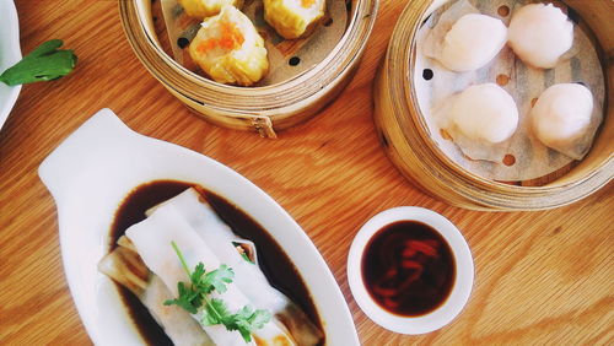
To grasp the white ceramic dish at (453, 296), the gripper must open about 8.0 cm.
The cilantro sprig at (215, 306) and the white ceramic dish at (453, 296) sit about 14.7 cm from each other.
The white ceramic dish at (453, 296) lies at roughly 56.1 cm from the camera.
